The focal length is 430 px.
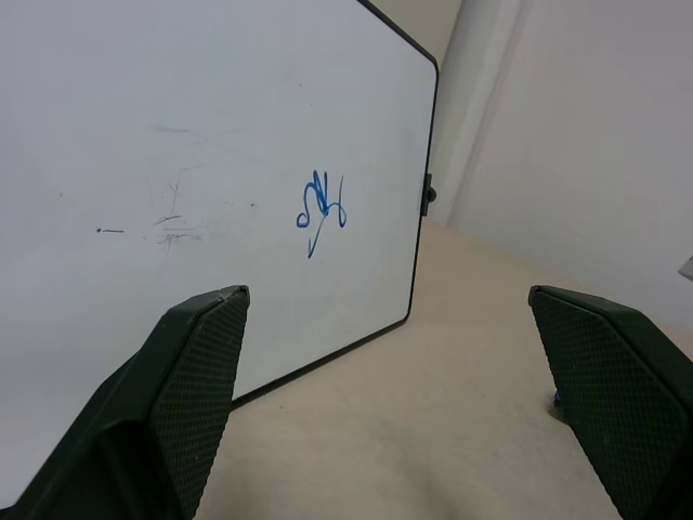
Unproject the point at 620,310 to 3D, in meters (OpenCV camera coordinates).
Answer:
(0.050, 0.009, 0.077)

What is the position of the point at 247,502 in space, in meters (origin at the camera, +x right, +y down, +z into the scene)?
(-0.037, 0.090, 0.158)

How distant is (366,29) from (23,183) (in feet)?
0.614

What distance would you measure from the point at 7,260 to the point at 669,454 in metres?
0.149

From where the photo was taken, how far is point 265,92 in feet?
0.592

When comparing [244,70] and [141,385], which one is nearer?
[141,385]

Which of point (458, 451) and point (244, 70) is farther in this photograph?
point (458, 451)

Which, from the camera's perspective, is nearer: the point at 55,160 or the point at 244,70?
the point at 55,160

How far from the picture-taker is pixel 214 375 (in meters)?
0.081

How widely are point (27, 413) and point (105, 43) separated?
0.363 ft

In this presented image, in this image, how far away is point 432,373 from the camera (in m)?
0.283

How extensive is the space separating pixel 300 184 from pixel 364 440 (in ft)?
0.420

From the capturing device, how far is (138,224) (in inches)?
5.59

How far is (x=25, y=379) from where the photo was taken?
121mm

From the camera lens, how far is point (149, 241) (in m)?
0.147

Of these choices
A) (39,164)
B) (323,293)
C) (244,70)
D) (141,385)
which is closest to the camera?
(141,385)

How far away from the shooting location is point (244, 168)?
178 millimetres

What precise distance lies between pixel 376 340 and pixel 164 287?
7.28 inches

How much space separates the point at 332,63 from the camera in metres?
0.214

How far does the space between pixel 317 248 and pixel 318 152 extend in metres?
0.051

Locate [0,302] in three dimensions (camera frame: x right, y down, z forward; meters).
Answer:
(-0.093, 0.011, 0.113)

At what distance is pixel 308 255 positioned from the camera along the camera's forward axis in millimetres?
226

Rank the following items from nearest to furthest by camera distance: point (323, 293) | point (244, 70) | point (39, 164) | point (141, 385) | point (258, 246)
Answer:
point (141, 385) → point (39, 164) → point (244, 70) → point (258, 246) → point (323, 293)
